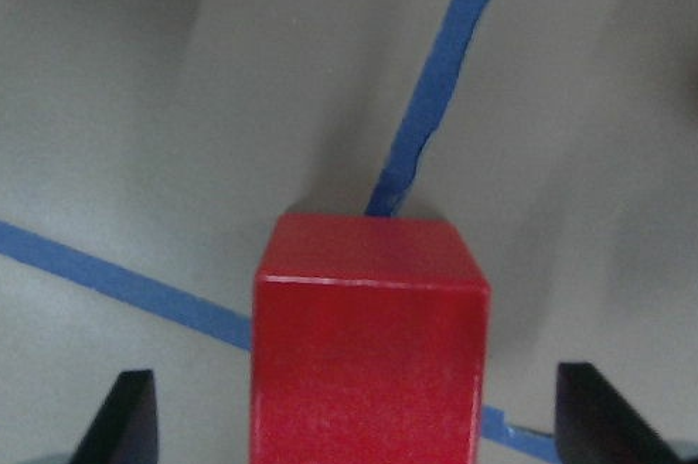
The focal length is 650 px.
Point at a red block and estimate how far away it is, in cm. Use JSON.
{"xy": [371, 310], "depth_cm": 13.4}
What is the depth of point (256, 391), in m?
0.139
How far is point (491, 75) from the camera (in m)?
0.173
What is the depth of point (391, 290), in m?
0.134
